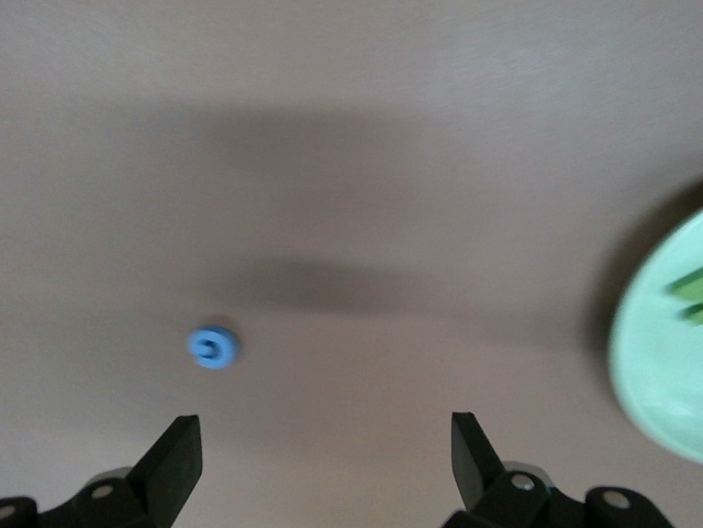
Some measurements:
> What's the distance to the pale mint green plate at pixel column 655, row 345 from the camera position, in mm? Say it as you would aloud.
Two hundred sixty-eight millimetres
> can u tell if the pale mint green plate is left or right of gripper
Right
